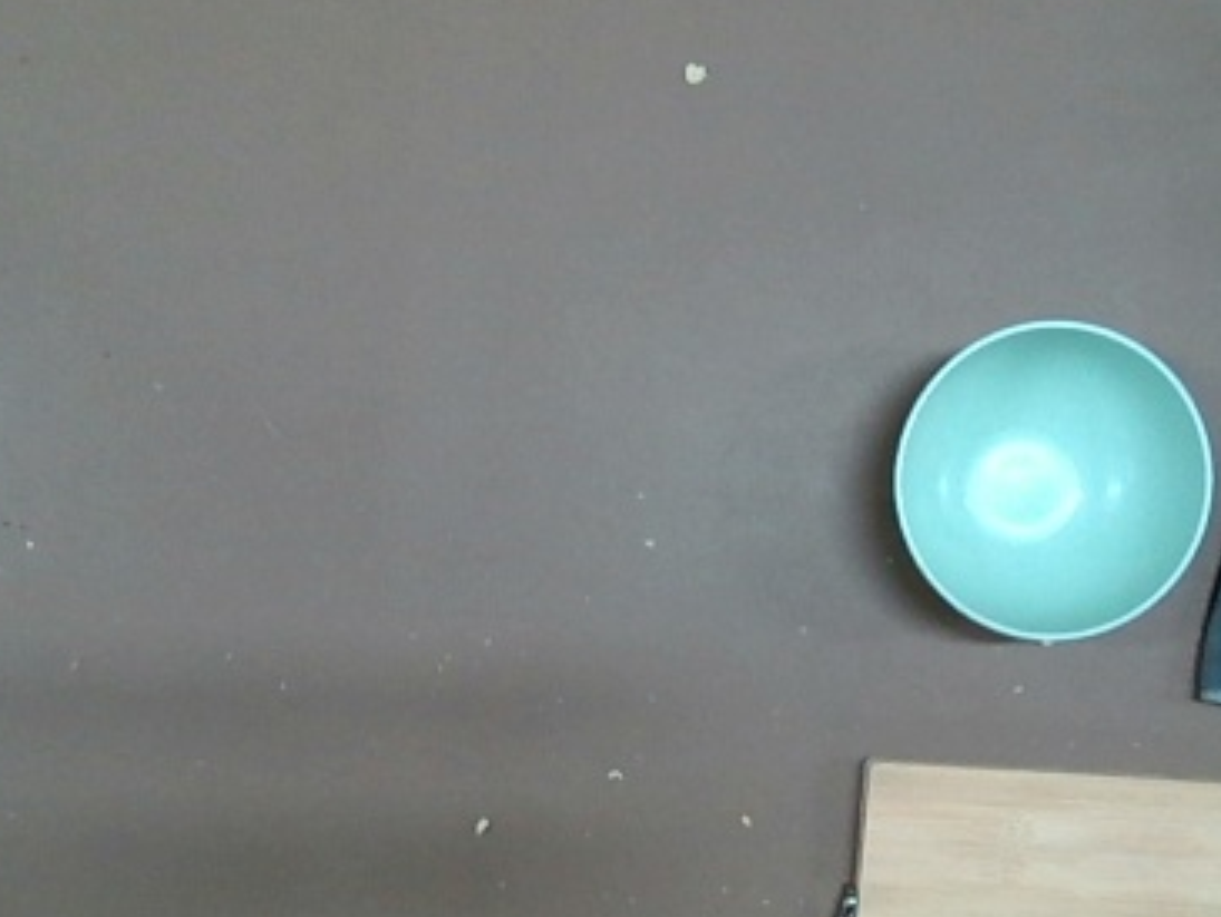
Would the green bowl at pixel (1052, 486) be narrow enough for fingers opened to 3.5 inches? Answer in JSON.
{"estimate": false}

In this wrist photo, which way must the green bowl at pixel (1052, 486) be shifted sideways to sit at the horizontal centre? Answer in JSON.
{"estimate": "left"}

